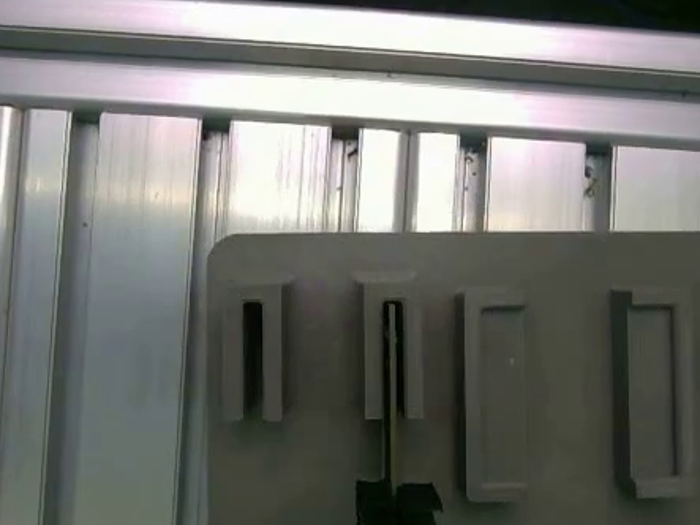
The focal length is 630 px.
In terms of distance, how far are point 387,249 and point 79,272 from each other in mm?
94

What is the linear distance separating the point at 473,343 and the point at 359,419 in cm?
4.0

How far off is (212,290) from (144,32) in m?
0.082

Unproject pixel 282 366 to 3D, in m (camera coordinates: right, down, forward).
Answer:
(-0.019, 0.029, 0.177)

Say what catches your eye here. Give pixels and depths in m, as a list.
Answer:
- holder [560,287]: 0.185 m
- ram [391,380]: 0.171 m

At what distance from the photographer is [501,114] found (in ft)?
0.642

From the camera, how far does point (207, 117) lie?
0.194m

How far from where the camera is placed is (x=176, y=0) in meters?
0.193

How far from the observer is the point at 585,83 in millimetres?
197

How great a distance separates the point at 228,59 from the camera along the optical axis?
194mm

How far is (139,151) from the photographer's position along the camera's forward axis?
0.192 metres

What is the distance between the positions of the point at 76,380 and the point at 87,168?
0.213 feet

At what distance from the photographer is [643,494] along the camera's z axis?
0.174 m

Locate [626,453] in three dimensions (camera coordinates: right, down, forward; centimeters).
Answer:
(7.9, 5.4, 17.7)

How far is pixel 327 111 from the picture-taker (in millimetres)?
194

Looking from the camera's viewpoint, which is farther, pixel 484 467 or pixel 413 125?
pixel 413 125

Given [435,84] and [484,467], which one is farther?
[435,84]
